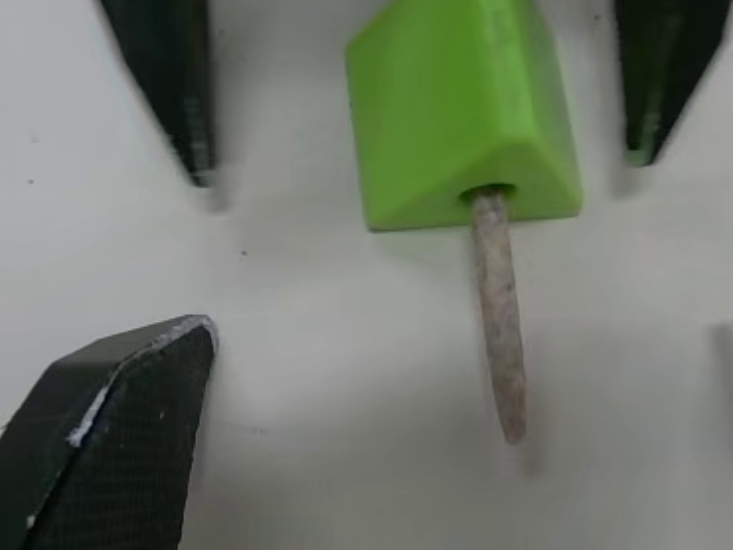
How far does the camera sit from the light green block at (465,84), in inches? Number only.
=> 3.6
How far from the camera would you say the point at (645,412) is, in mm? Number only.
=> 104
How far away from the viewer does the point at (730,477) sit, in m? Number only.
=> 0.102
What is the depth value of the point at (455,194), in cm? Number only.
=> 10.0
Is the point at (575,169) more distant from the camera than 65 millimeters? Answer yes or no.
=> yes
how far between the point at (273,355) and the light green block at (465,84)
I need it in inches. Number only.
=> 1.7
